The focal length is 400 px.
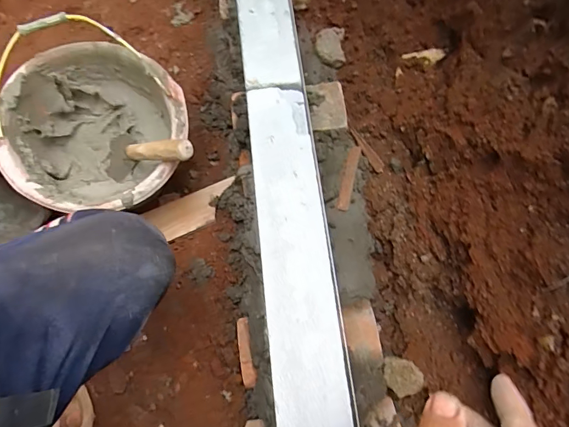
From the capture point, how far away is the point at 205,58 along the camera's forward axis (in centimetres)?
89.0

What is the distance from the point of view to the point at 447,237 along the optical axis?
0.549 metres

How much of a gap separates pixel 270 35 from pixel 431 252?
1.265 feet

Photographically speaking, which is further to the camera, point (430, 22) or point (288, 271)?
point (430, 22)

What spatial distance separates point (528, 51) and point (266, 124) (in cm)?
31.9

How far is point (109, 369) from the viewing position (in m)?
0.669

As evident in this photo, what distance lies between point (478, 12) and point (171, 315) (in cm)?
66.9

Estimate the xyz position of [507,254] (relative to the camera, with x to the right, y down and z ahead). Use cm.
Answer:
(25.1, 4.7, 44.9)

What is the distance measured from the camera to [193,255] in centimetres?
70.1

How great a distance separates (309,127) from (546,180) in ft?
0.874

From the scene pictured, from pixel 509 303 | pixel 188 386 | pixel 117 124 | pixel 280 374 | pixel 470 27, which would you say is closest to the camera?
pixel 280 374

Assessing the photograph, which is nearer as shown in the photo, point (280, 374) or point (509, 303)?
point (280, 374)

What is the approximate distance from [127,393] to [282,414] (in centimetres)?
38.0

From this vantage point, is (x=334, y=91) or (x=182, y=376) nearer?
(x=182, y=376)

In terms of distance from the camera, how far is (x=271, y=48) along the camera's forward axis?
0.540 m

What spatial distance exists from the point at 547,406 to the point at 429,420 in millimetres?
224

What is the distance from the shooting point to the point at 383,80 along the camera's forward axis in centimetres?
76.8

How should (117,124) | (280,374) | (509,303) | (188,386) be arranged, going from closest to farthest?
1. (280,374)
2. (509,303)
3. (188,386)
4. (117,124)

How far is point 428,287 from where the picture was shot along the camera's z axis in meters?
0.623

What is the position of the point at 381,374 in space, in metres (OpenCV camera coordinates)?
(0.150, 0.248, 0.616)

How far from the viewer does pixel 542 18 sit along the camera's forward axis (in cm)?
45.8

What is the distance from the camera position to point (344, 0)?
880 millimetres

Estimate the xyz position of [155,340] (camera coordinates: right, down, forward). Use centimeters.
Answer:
(-22.0, 21.6, 67.7)
